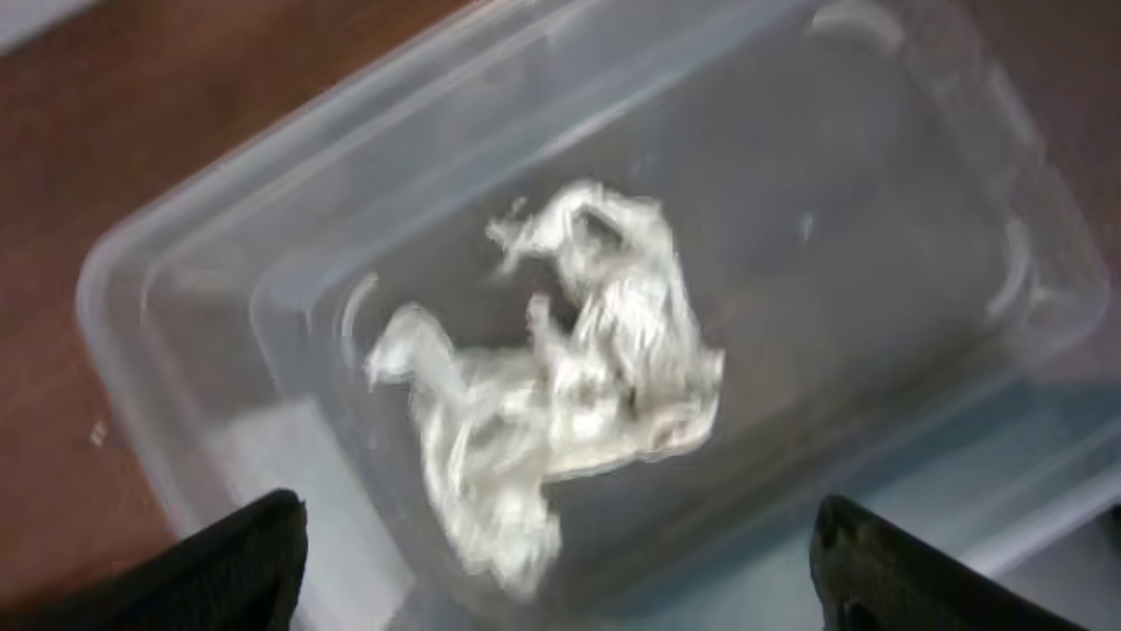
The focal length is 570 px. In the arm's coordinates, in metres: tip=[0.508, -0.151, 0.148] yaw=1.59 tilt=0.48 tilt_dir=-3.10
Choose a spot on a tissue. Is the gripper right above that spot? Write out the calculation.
Tissue: at (568, 384)
Where the gripper would land: (561, 423)
Offset right in the image ≈ 0.003 m
Offset up in the image ≈ 0.015 m
Image right, in the arm's axes = (cos(yaw), sin(yaw)) = (cos(1.59), sin(1.59)) = (-0.019, 1.000)
Image up, in the arm's axes = (-sin(yaw), cos(yaw)) = (-1.000, -0.019)
Move = offset right × image right + offset up × image up = 0.003 × (-0.019, 1.000) + 0.015 × (-1.000, -0.019) = (-0.015, 0.003) m
Goal = tip + move = (0.508, -0.151) + (-0.015, 0.003) = (0.493, -0.148) m
Distance to move = √((-0.015)² + 0.003²) = 0.015 m
Lined up (within 0.02 m)? 0.015 < 0.02, so yes
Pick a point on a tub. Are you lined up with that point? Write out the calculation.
Tub: at (195, 298)
Where the gripper would land: (561, 423)
Offset right in the image ≈ -0.150 m
Offset up in the image ≈ 0.048 m
Image right, in the arm's axes = (cos(yaw), sin(yaw)) = (cos(1.59), sin(1.59)) = (-0.019, 1.000)
Image up, in the arm's axes = (-sin(yaw), cos(yaw)) = (-1.000, -0.019)
Move = offset right × image right + offset up × image up = -0.150 × (-0.019, 1.000) + 0.048 × (-1.000, -0.019) = (-0.045, -0.151) m
Goal = tip + move = (0.508, -0.151) + (-0.045, -0.151) = (0.463, -0.302) m
Distance to move = √((-0.045)² + (-0.151)²) = 0.158 m
Lined up (within 0.02 m)? 0.158 ≥ 0.02, so no
